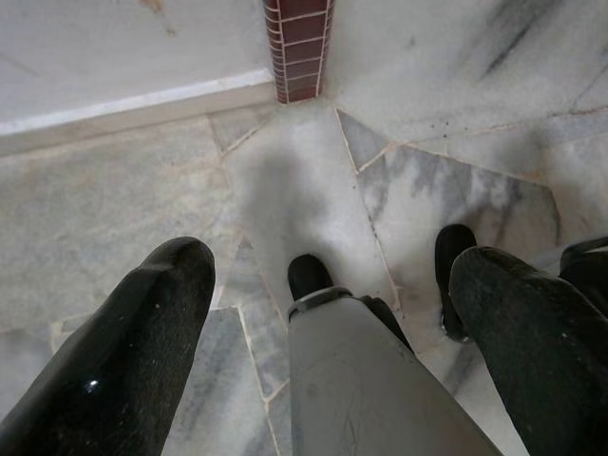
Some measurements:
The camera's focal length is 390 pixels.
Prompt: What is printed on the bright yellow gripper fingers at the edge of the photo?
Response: The gripper fingers are black, not yellow.

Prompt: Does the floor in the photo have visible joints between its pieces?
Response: Yes, it does.

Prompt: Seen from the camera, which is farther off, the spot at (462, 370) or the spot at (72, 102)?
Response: the spot at (462, 370)

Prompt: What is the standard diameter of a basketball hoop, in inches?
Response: 18 inches.

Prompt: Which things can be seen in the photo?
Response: The photo shows two gripper fingers, a grey part with a black end, another black foot-like object, a stone floor, a pale wall and a reddish-brown tiled strip.

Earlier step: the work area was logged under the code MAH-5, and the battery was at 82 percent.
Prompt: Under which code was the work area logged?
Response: The work area was logged under the code MAH-5.

